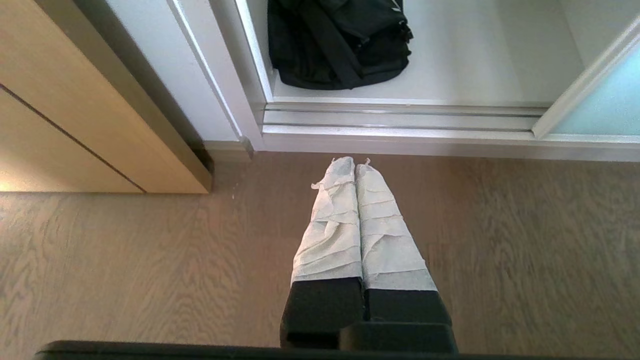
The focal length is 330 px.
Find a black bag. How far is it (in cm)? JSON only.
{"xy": [338, 39], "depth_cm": 70.4}
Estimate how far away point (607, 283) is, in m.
0.67
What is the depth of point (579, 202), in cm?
74.9
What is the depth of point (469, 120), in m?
0.77
